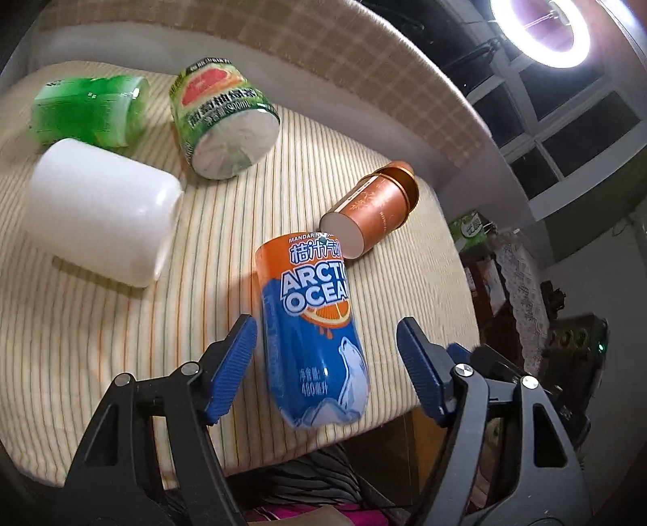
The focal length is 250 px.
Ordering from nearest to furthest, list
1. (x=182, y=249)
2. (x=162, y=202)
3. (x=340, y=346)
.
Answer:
(x=162, y=202) < (x=340, y=346) < (x=182, y=249)

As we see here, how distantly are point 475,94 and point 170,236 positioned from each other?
1.646m

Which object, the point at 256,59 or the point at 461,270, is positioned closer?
the point at 256,59

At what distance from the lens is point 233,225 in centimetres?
20.3

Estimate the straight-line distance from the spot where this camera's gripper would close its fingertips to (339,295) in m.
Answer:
0.028

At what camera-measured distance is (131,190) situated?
0.308ft

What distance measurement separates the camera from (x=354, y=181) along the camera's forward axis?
344 mm

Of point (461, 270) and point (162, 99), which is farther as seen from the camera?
point (461, 270)

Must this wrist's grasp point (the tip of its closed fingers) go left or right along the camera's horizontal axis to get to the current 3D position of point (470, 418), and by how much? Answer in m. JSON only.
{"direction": "right", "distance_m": 0.041}

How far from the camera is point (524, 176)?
1.542 metres

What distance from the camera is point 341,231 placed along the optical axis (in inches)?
9.24

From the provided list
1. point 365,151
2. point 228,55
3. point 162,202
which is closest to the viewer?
point 162,202

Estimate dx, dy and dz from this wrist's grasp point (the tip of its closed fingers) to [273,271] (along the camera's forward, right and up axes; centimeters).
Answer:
(2.7, -3.2, 2.5)

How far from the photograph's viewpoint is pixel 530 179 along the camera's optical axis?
1.477 m

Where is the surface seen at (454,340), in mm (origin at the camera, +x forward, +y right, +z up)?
(341, 206, -133)

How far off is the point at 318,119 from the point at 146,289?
0.381 metres

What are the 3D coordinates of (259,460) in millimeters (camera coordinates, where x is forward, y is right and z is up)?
(131, -47, -149)

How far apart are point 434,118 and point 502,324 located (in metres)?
1.109

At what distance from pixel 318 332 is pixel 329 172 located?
0.239 meters

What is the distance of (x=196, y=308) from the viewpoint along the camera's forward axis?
157 millimetres

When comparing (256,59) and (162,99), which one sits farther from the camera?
(256,59)

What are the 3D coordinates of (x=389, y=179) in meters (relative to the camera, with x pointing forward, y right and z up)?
(0.262, 0.072, 0.085)

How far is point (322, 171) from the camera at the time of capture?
0.310 meters

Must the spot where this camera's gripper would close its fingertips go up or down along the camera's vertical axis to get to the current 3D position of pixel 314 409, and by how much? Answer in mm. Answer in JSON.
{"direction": "down", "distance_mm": 50}

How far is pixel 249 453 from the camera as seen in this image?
0.427 feet

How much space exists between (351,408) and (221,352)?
0.083 m
